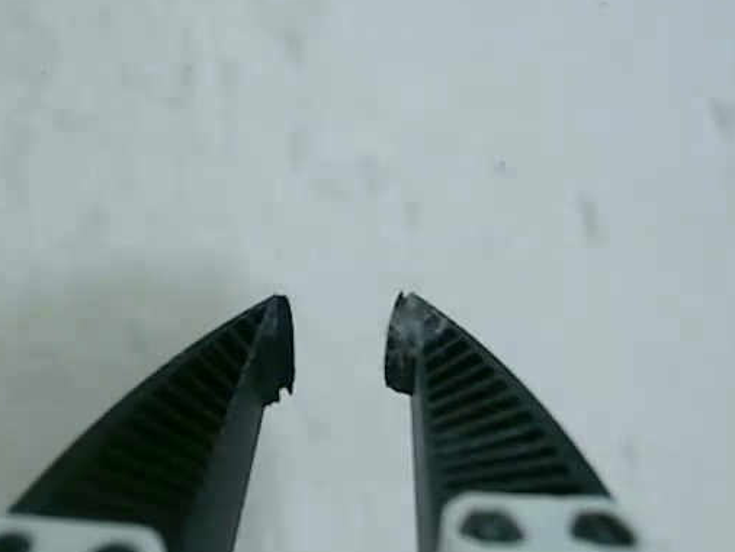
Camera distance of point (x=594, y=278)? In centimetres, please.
21.5 centimetres
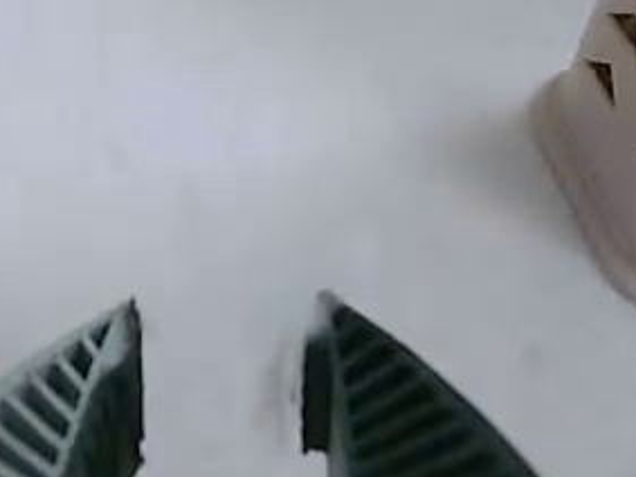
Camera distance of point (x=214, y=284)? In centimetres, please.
22.7 centimetres
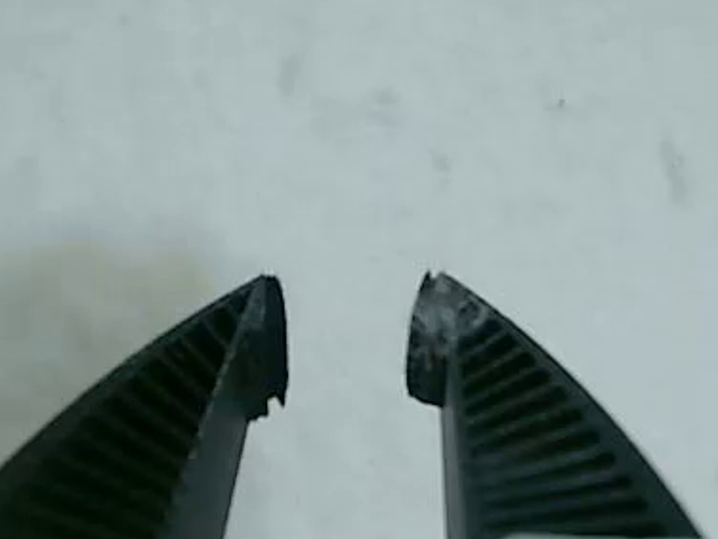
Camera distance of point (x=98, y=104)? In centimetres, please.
16.5 centimetres
